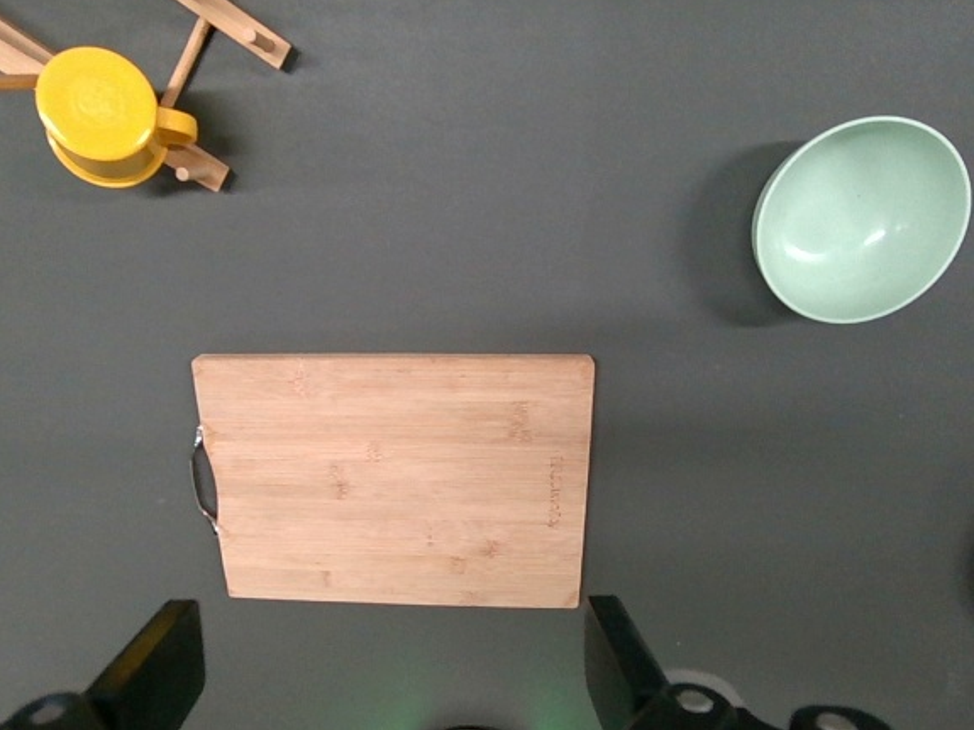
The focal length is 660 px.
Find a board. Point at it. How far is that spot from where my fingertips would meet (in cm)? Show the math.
Where the fingertips would meet: pixel (395, 639), depth ≈ 16.4 cm
Board: pixel (381, 478), depth ≈ 56.9 cm
Forward = object depth - fingertip depth = 56.9 - 16.4 = 40.5 cm
Right of the fingertips ≈ -3.7 cm
Down from the fingertips ≈ 1.3 cm
Straight-line distance = √(forward² + right² + down²) = √(40.5² + (-3.7)² + 1.3²) = 40.7 cm
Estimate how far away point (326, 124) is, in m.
0.487
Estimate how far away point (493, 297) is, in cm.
52.2
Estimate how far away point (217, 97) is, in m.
0.486
